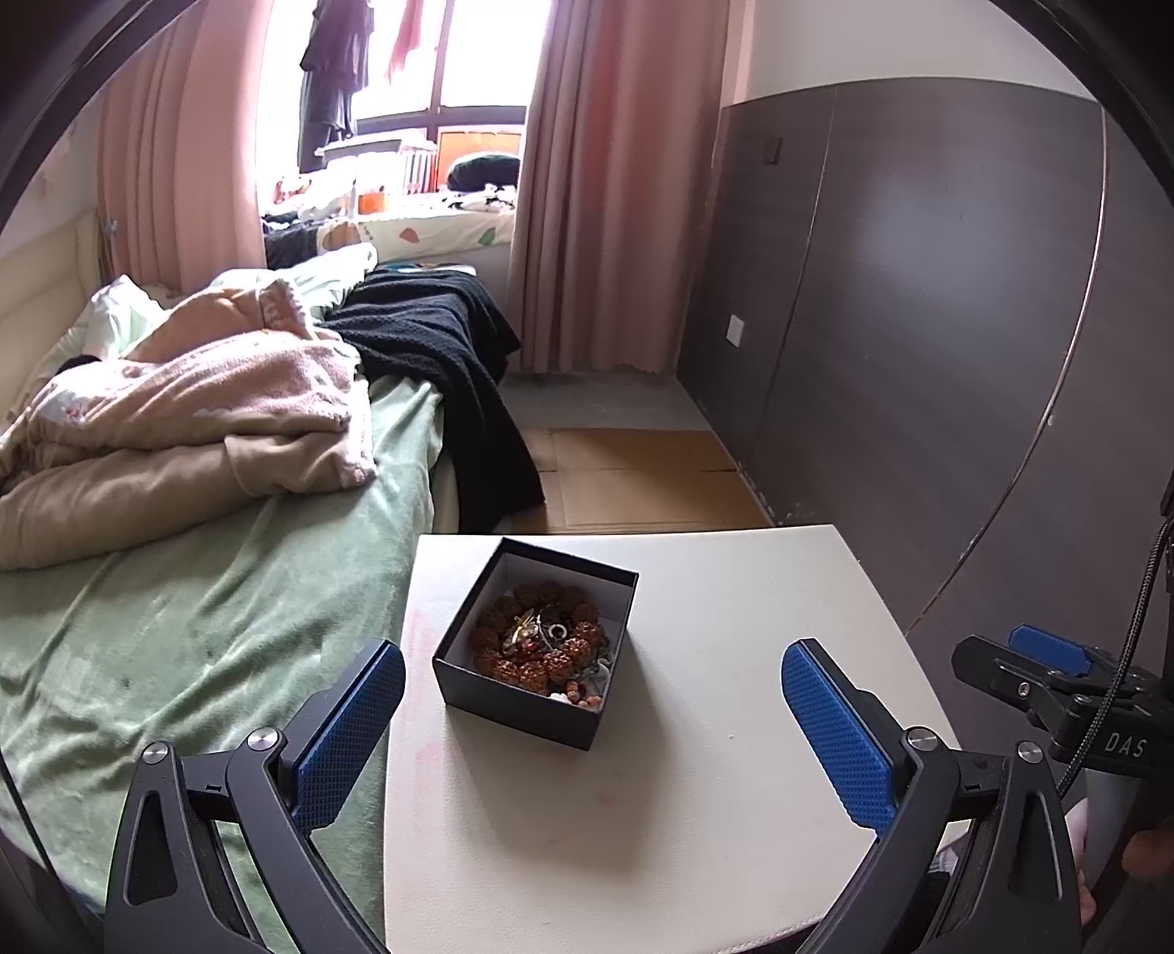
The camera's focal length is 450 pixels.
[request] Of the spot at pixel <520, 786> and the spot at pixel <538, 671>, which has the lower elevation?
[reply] the spot at pixel <520, 786>
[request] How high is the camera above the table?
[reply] 11.2 inches
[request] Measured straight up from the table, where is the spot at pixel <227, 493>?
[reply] 1.5 inches
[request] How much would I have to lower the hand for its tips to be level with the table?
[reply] 6.8 inches
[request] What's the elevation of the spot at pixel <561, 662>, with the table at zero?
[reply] 1.4 inches
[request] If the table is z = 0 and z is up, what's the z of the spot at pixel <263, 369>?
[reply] 4.5 inches
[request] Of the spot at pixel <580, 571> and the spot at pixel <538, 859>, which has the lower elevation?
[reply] the spot at pixel <538, 859>
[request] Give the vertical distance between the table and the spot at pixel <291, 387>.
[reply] 3.4 inches
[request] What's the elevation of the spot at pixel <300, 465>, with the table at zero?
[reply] 1.6 inches
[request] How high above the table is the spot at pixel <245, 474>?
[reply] 2.1 inches
